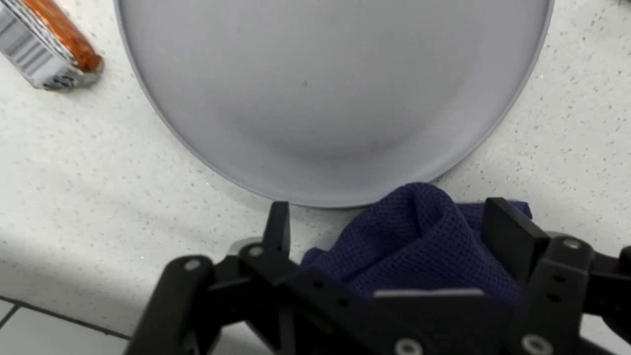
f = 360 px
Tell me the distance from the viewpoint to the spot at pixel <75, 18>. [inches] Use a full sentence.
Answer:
The camera is separated from the spot at pixel <75, 18> by 9.1 in.
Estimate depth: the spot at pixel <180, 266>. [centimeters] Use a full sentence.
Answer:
In camera coordinates, the spot at pixel <180, 266> has a depth of 10.5 cm.
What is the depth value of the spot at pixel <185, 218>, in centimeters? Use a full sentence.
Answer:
From where the picture was taken, the spot at pixel <185, 218> is about 30.5 cm away.
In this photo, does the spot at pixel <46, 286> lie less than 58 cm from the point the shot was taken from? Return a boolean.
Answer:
true
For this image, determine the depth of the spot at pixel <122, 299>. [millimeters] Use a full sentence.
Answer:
The camera sees the spot at pixel <122, 299> at a depth of 345 mm.
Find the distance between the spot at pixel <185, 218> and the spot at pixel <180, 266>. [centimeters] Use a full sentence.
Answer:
A string stretched from the spot at pixel <185, 218> to the spot at pixel <180, 266> would measure 21.3 cm.
